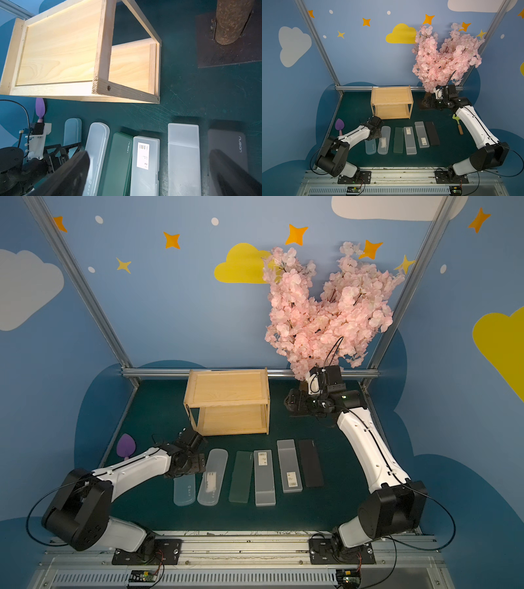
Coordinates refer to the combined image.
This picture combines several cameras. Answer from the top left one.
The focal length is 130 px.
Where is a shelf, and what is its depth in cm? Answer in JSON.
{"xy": [58, 47], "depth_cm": 24.8}
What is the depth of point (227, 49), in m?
0.311
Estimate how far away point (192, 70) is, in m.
0.342
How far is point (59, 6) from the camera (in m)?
0.268
